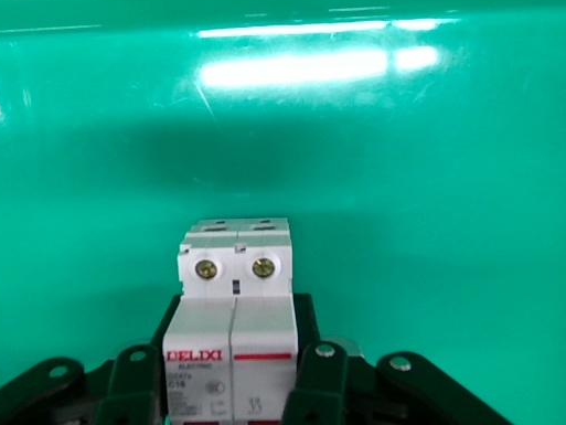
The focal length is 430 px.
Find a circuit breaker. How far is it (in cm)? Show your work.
Pixel: (231, 342)
Opposite edges: (171, 321), (295, 321)
Size in pixels = 295 - 171 = 124 px
Actual size: about 3.5 cm
Depth = focal length * actual size / size in pixels = 430 * 3.5 / 124 = 12.1 cm
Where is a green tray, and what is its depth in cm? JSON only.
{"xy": [397, 85], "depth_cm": 16.5}
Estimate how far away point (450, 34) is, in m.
0.162
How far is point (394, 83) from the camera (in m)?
0.165
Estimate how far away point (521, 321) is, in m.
0.178
